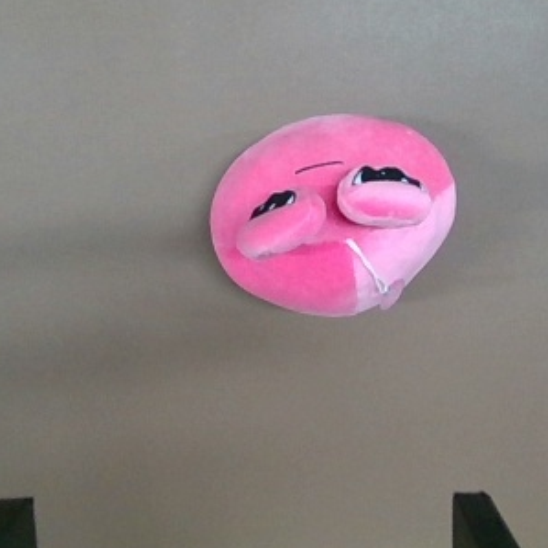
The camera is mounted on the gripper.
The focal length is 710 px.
Input: Would a 0.1 meters slot accommodate the pink toy widthwise? (yes/no)
Output: no
